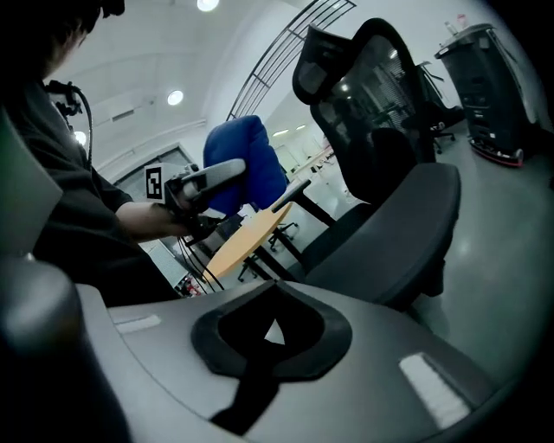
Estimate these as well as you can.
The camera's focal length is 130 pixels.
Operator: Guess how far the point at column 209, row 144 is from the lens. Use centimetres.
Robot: 17.5 cm
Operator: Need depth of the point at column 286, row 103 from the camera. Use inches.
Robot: 118.0 in
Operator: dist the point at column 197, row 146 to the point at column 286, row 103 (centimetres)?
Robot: 366.1 cm
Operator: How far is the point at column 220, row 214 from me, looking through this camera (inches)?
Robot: 7.7 in
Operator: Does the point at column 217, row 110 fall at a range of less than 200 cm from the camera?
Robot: No
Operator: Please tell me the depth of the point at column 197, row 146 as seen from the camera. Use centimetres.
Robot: 430.1 cm
